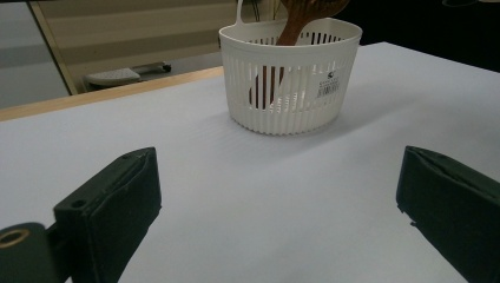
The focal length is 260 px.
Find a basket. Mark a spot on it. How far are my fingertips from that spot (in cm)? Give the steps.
Where the fingertips would meet: at (272, 158), depth ≈ 11.4 cm
Basket: at (287, 80), depth ≈ 24.7 cm
Forward = object depth − fingertip depth = 24.7 − 11.4 = 13.3 cm
Right of the fingertips ≈ 2.6 cm
Down from the fingertips ≈ -6.6 cm
Total distance = √(forward² + right² + down²) = √(13.3² + 2.6² + (-6.6)²) = 15.1 cm
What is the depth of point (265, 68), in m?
0.243
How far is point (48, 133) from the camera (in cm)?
29.5
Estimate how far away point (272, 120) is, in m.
0.276
